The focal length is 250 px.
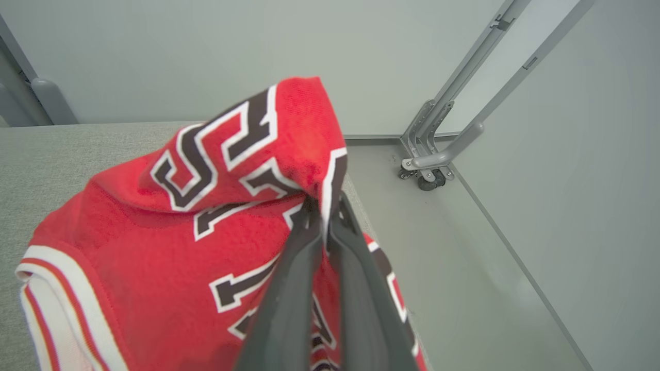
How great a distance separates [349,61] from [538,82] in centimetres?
51.2

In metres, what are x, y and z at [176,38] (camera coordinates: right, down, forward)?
(-0.289, -0.269, 0.469)

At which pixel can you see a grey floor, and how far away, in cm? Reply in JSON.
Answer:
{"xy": [464, 257], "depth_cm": 75.5}

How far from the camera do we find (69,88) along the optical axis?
47.3 centimetres

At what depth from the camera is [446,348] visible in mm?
592

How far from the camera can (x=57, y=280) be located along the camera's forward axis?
0.428 ft

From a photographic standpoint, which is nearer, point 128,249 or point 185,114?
point 128,249

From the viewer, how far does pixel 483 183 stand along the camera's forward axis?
2.565 feet

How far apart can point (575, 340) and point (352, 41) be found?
36.01 inches

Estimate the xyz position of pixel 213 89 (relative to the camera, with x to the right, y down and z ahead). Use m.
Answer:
(-0.263, -0.209, 0.571)

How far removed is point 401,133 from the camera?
3.044ft

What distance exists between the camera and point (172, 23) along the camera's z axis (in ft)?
1.470

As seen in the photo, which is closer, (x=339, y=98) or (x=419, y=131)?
(x=339, y=98)

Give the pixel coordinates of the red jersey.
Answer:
[180, 232]

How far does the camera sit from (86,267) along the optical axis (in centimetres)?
13.9

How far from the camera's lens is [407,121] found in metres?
0.888

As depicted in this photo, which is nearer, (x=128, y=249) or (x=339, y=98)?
(x=128, y=249)

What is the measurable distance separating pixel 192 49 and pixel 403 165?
64.7 centimetres

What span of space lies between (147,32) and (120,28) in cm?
4.0
